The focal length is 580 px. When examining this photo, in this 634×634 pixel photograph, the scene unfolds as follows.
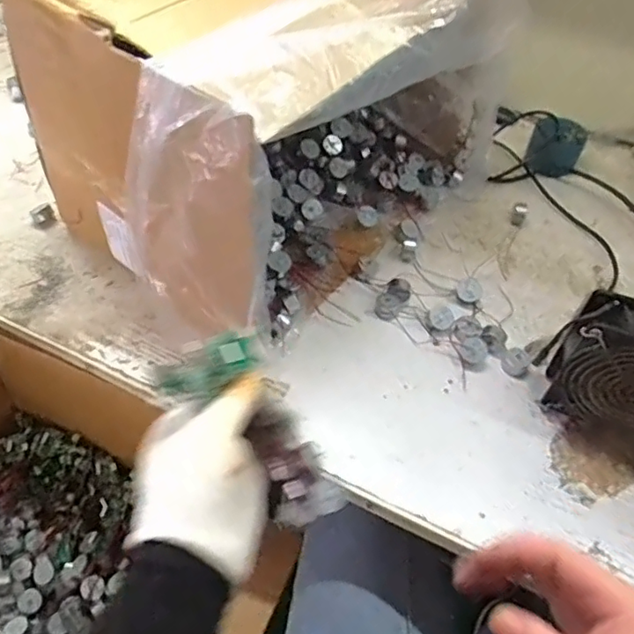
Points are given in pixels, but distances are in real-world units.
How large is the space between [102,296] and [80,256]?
64mm

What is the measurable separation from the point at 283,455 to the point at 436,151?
445mm

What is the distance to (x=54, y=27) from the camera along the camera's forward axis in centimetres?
41.1

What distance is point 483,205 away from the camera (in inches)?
26.50

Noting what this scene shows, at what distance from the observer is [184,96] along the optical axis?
1.147ft

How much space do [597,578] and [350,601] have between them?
0.221 metres

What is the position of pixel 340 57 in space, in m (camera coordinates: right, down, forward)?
(0.016, -0.184, 0.401)

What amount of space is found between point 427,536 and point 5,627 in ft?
1.448

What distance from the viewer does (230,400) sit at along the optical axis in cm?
35.0

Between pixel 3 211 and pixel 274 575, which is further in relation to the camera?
pixel 3 211

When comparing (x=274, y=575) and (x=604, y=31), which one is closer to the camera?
(x=274, y=575)

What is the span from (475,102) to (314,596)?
20.63 inches

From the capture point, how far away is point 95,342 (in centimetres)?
53.2

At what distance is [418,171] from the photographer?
69.3 centimetres

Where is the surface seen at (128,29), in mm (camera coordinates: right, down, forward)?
(-128, -194, 378)

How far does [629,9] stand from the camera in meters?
0.817

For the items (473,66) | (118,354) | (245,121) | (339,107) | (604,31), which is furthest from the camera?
(604,31)

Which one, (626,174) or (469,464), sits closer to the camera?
(469,464)

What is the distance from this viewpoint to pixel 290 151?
0.640m

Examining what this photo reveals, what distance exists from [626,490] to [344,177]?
411 millimetres

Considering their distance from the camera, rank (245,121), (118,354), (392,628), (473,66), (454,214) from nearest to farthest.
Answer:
(245,121) < (392,628) < (118,354) < (473,66) < (454,214)

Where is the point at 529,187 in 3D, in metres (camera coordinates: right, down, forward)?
(0.255, -0.156, 0.691)

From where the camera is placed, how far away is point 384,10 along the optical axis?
0.449 metres
